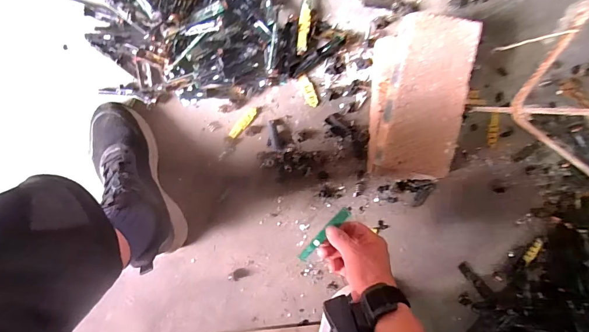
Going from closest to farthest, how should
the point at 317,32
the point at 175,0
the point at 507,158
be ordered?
the point at 175,0
the point at 317,32
the point at 507,158

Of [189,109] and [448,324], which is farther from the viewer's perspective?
[448,324]

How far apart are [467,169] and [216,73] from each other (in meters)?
0.452

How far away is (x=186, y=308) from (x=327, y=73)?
1.560ft

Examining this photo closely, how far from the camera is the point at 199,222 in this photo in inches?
23.56

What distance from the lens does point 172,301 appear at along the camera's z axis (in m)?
0.614

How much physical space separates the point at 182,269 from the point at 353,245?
0.316 metres

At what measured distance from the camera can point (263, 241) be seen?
2.022 feet

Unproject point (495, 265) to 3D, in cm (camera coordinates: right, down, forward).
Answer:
(35.6, 17.5, 65.6)

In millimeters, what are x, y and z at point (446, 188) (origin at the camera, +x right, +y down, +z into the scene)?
(258, 37, 620)

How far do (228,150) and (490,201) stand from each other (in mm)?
463

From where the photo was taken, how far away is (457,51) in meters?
0.498

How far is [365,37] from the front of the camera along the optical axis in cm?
57.6

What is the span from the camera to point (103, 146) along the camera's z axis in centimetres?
50.9

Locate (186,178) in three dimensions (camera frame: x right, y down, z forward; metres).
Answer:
(-0.186, 0.020, 0.585)

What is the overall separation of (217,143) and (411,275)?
16.31 inches

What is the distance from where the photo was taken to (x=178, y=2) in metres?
0.501

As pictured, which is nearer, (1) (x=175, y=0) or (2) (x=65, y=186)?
(2) (x=65, y=186)

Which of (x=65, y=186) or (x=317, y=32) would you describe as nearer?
(x=65, y=186)

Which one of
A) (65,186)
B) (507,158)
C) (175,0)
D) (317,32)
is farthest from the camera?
(507,158)

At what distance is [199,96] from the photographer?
559 millimetres

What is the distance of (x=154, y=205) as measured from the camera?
0.507 m

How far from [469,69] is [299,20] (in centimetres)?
25.8
